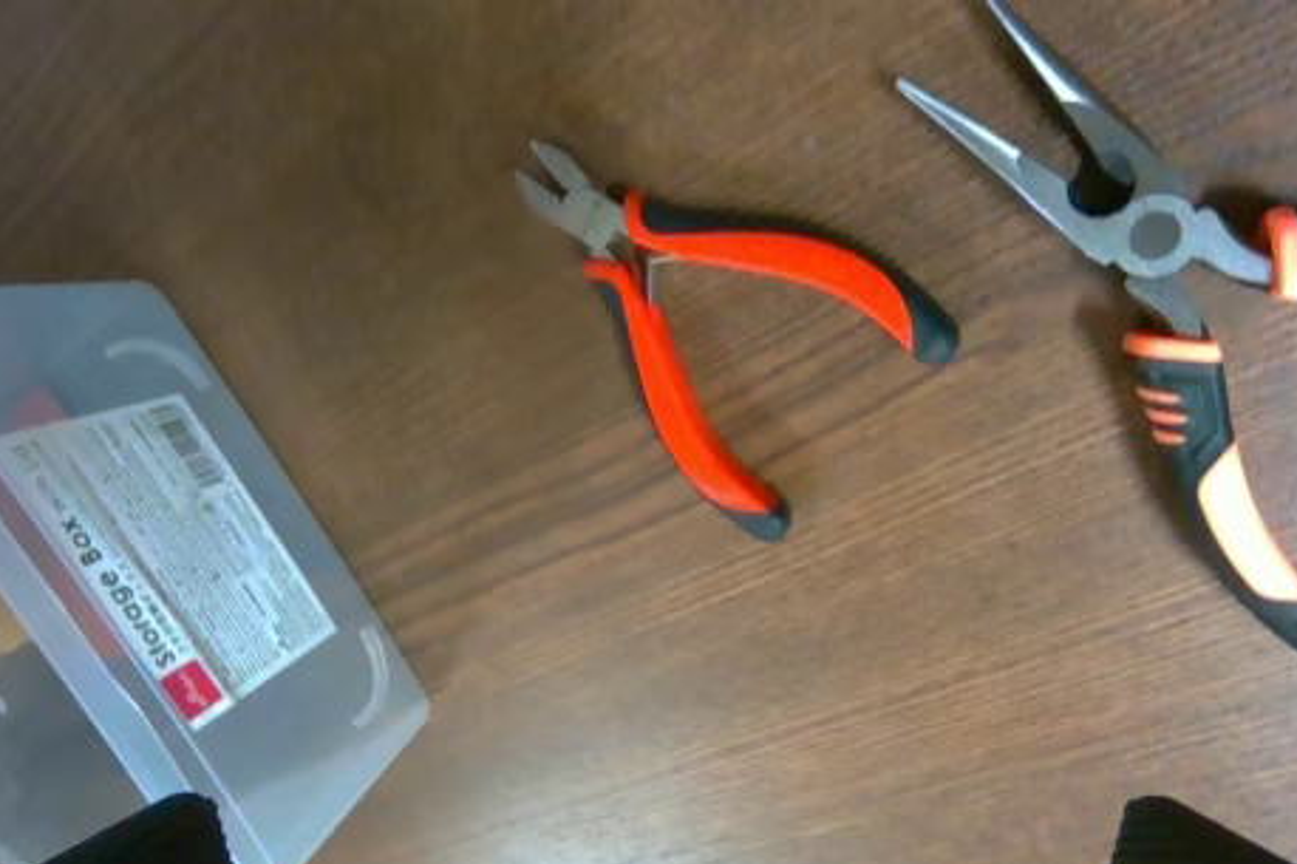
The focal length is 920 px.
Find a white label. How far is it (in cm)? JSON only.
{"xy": [123, 477], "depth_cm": 23.5}
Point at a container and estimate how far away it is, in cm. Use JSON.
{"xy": [80, 638], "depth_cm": 20.5}
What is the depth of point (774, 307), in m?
0.226
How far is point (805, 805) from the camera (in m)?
0.271
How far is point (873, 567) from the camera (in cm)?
24.0
